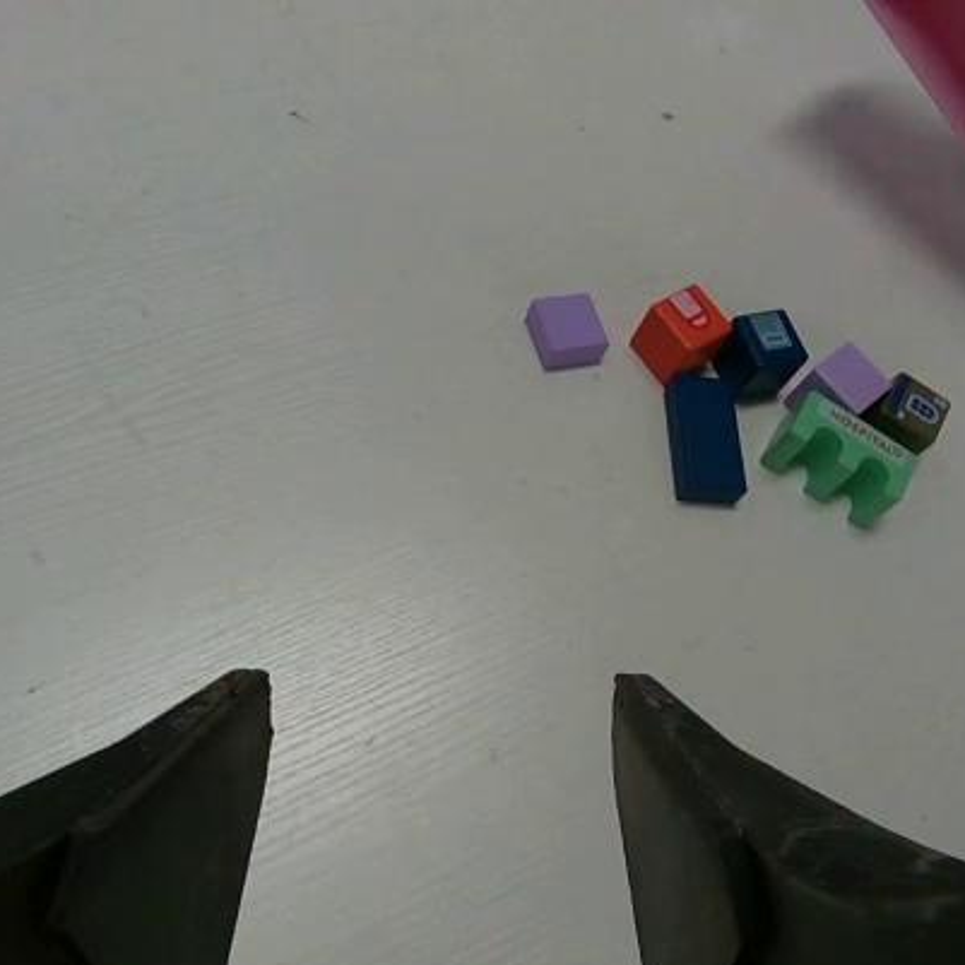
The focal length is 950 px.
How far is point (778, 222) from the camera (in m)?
0.512
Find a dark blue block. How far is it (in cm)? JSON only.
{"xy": [699, 403], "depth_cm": 43.6}
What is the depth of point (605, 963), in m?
0.350
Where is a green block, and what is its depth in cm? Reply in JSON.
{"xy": [850, 458], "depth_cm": 42.5}
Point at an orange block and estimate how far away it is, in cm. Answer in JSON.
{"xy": [684, 330], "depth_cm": 43.1}
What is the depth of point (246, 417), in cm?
40.0
